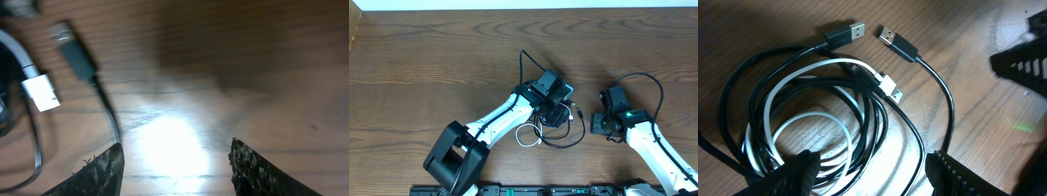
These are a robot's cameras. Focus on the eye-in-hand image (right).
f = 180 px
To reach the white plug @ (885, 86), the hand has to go right.
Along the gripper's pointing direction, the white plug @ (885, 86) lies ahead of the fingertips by 3 in.
